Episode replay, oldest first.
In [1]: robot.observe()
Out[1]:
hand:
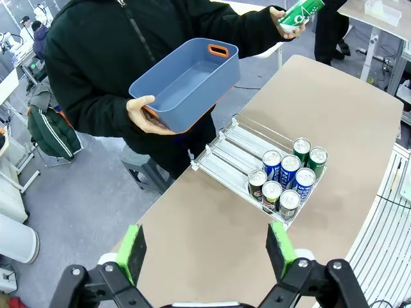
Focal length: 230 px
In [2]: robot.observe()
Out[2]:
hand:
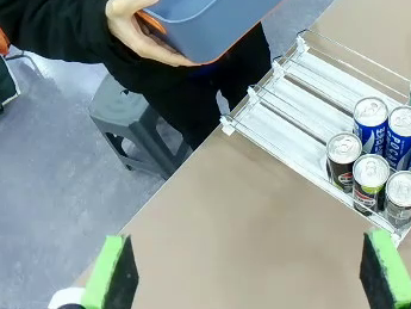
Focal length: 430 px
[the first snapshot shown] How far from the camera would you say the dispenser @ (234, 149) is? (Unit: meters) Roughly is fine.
0.8 m

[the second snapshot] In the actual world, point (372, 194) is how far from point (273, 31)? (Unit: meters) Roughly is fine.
1.6 m

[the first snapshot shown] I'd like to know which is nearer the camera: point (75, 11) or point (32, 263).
Point (75, 11)

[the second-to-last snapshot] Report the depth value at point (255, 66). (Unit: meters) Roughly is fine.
2.4 m

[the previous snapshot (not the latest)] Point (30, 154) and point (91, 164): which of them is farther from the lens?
Point (30, 154)

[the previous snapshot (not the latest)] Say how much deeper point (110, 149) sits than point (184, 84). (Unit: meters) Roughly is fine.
1.5 m

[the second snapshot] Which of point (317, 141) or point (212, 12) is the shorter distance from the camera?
Point (212, 12)

